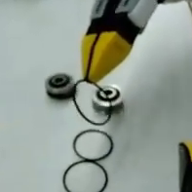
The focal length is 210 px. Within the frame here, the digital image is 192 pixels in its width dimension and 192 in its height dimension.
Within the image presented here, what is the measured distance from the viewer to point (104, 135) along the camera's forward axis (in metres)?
0.24

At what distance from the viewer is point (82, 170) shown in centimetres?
20.6

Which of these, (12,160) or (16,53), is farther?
(16,53)

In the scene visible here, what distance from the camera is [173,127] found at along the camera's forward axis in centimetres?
24.0

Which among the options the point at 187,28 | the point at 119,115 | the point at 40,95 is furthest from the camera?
the point at 187,28

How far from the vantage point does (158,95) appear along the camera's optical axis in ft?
0.94

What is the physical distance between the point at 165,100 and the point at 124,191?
5.51 inches

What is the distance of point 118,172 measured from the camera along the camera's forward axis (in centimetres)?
20.3

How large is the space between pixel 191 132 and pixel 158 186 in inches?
3.26

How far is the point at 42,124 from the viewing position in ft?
0.83

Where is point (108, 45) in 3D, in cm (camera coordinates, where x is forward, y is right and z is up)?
(17.5, 1.1, 4.4)

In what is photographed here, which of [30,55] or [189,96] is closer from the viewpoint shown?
[189,96]

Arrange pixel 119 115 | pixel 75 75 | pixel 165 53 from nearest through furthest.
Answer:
pixel 119 115 → pixel 75 75 → pixel 165 53

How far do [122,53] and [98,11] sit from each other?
66 millimetres

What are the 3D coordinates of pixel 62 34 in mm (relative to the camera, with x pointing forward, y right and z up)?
(445, -74, 137)

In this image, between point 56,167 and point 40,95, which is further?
point 40,95

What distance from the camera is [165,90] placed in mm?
290

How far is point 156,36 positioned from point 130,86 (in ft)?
0.58

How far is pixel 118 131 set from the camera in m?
0.24

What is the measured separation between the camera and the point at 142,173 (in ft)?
0.65

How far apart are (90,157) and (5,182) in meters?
0.09

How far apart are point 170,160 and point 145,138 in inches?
1.62

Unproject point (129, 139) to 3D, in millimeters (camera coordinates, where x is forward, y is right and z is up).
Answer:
(233, 38, -51)
